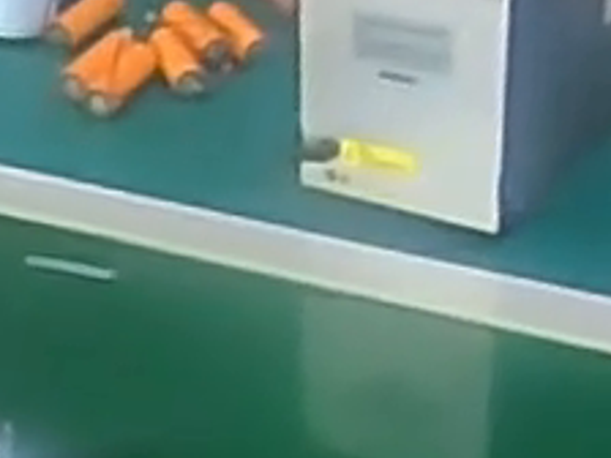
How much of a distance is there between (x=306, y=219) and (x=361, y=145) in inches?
3.34

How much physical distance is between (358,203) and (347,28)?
0.12 m

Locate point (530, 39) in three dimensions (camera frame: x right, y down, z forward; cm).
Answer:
(11.4, -9.6, 91.5)

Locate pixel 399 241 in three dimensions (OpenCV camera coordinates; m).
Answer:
(0.053, 0.007, 1.022)

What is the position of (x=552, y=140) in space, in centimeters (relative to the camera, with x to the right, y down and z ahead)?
(13.6, -4.9, 99.8)

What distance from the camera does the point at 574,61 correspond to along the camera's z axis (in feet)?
3.24

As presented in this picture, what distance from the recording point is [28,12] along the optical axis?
119.8 centimetres

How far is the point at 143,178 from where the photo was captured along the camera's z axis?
1.07 metres

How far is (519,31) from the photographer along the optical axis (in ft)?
2.95

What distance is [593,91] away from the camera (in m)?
1.03

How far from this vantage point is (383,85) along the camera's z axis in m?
0.94

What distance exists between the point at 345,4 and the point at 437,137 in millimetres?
84

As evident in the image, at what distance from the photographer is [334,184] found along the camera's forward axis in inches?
38.54

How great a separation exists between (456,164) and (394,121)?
43mm

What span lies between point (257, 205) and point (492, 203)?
0.17 metres

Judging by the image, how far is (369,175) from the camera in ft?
3.18

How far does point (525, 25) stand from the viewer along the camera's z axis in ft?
2.97

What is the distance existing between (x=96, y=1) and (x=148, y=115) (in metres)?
0.14
